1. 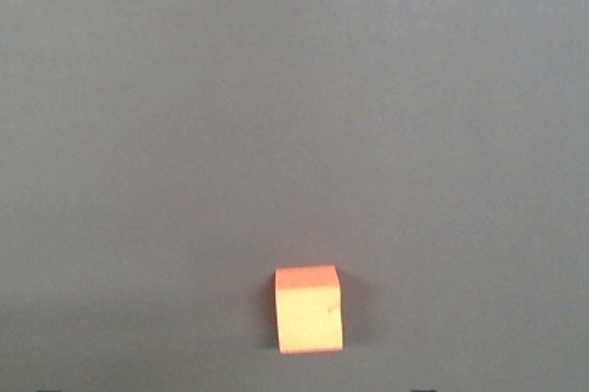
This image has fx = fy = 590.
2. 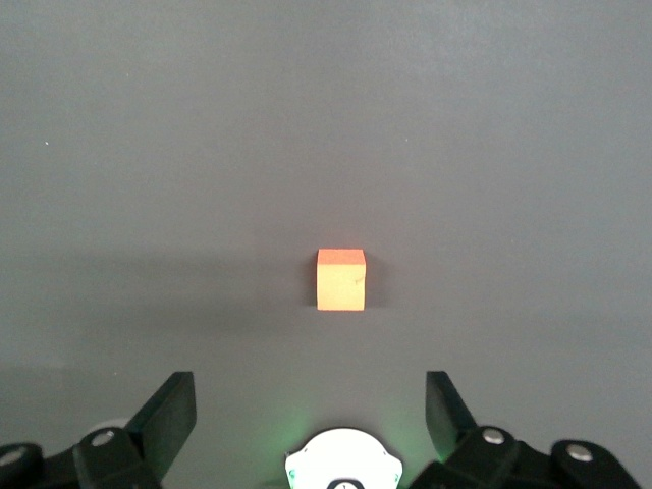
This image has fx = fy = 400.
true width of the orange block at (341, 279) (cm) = 6.2
